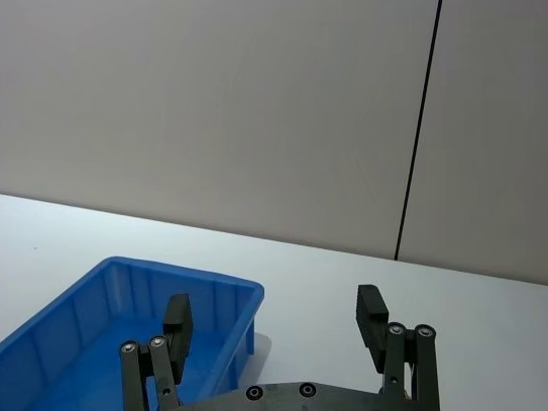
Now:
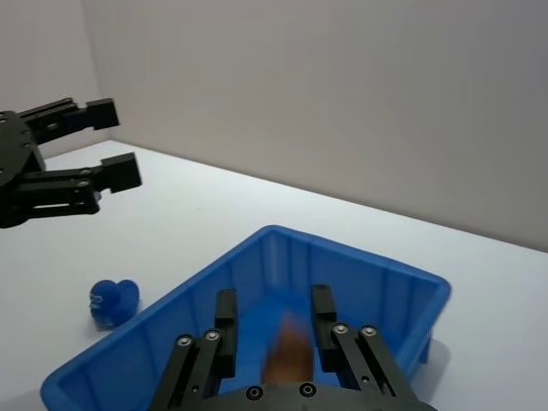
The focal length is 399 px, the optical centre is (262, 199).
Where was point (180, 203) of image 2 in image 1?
[11, 244]
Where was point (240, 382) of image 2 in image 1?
[91, 407]
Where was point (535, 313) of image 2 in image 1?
[330, 299]
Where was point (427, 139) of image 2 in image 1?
[246, 168]
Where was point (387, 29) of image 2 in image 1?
[204, 77]
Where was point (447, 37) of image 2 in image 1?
[252, 87]
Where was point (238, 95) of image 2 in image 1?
[70, 130]
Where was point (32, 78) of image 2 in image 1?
out of view
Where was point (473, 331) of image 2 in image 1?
[288, 321]
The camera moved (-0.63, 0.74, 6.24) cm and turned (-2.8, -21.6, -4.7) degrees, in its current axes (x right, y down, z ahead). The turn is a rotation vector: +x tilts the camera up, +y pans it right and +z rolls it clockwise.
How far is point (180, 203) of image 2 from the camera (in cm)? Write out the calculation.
Match in image 1: (11, 244)
Lens distortion: small
With the camera's turn undone = (11, 244) rotated by (2.8, 21.6, 4.7) degrees = (186, 207)
Disparity in x = 186 − 180 = 6 px, too small to triangulate
Depth by eye ≈ 60.9 cm
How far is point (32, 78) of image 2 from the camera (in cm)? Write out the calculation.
Match in image 1: out of view, so can't triangulate
Depth by eye ≈ 77.2 cm
